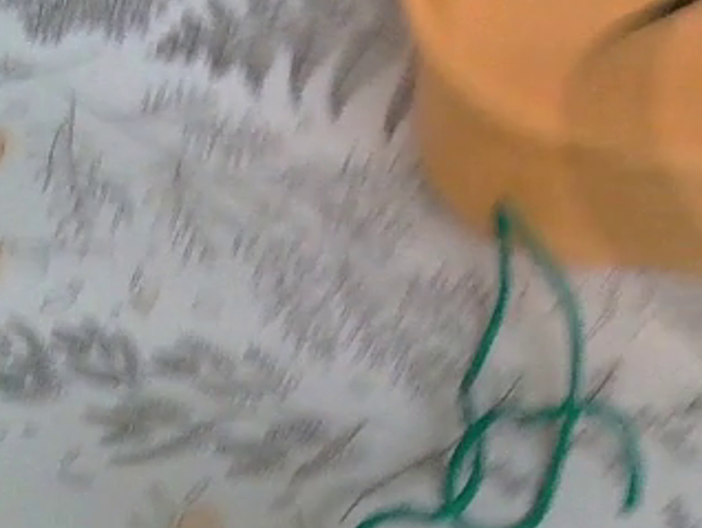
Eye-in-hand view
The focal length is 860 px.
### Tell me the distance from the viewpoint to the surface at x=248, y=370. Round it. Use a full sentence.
The distance from the camera to the surface at x=248, y=370 is 22 cm.

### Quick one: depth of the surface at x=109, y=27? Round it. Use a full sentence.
The surface at x=109, y=27 lies at roughly 29 cm from the camera.

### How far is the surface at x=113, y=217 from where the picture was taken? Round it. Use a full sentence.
The photo places the surface at x=113, y=217 at a depth of 25 cm.

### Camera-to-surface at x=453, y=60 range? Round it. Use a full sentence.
Along the camera's viewing axis, the surface at x=453, y=60 is 20 cm out.

